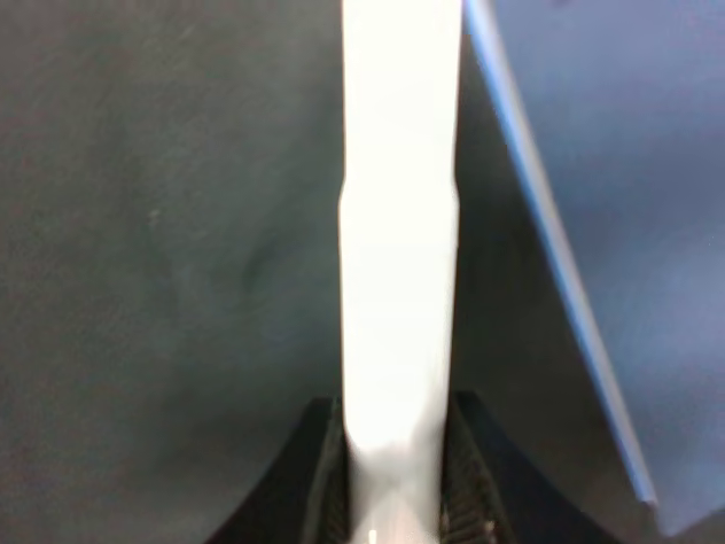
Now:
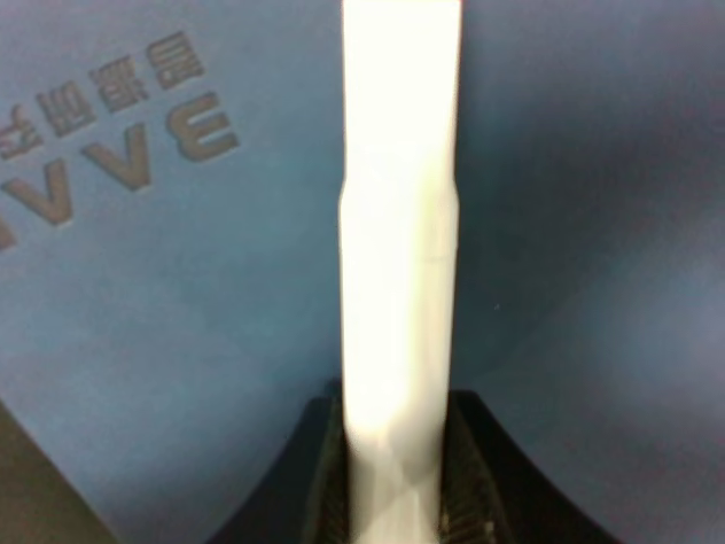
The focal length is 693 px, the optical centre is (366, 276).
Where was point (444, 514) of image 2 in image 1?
on the gripper
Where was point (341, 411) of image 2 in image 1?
on the gripper
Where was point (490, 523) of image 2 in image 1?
on the gripper
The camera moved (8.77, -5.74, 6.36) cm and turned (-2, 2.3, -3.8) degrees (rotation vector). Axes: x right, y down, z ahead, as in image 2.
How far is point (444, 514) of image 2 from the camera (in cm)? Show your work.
Same point in image 1: it moves with the camera, so can't triangulate
Depth: about 9.3 cm
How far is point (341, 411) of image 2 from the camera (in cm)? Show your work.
Same point in image 1: it moves with the camera, so can't triangulate
Depth: about 11.2 cm
